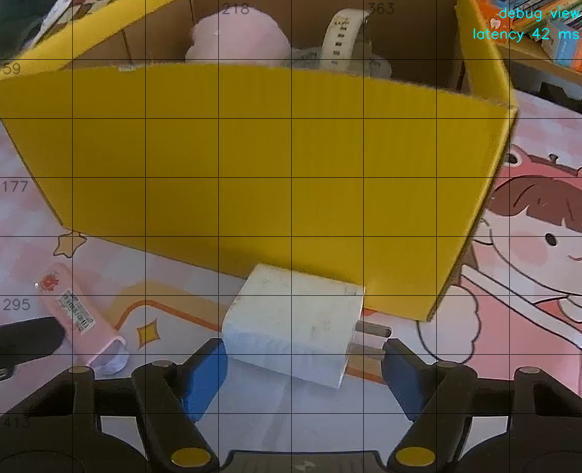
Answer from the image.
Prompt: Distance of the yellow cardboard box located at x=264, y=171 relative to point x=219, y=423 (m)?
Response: 0.106

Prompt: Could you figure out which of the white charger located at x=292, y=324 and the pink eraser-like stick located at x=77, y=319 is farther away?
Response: pink eraser-like stick

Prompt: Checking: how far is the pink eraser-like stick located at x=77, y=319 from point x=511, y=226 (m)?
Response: 0.254

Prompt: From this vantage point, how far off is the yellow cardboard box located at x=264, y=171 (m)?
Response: 0.134

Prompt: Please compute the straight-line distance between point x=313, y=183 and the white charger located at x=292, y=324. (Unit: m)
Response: 0.052

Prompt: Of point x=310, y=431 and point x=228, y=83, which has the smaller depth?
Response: point x=228, y=83

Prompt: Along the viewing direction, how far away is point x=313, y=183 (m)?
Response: 0.131

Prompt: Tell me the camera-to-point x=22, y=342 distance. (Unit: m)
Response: 0.111

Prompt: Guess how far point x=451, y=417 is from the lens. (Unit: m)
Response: 0.067

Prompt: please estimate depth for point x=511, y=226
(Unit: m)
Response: 0.213

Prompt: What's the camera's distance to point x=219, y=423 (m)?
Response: 0.149

